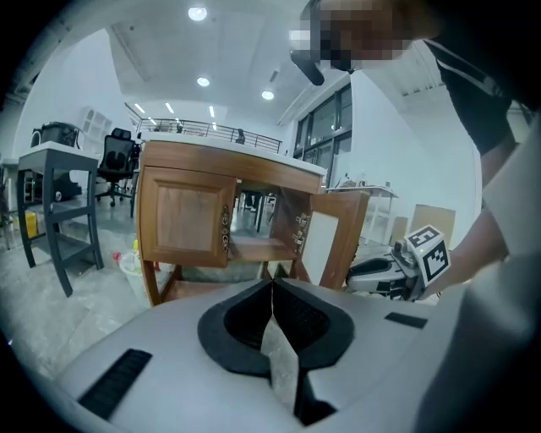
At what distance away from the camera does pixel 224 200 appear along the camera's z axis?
1.130 feet

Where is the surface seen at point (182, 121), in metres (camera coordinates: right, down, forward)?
(-3.804, -4.068, 4.110)

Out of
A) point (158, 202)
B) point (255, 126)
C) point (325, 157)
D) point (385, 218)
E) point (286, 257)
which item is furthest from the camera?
point (255, 126)

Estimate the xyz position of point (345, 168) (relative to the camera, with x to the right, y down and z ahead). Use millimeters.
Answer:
(1950, -1226, 2954)

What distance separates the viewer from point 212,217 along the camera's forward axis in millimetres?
346

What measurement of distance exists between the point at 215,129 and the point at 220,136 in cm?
37.3

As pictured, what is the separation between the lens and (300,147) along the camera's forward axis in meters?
4.98

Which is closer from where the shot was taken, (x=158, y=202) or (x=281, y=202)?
(x=158, y=202)

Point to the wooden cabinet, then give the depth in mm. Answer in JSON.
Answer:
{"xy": [182, 224], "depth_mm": 321}

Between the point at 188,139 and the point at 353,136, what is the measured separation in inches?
132.34

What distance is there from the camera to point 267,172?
370mm

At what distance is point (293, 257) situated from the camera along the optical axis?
49.2 centimetres

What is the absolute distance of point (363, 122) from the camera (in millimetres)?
2056

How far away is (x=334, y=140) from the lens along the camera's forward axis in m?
3.20

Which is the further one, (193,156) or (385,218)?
(385,218)

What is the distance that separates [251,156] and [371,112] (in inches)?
131.21

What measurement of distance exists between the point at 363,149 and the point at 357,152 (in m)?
0.15

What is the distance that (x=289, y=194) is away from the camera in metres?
0.64
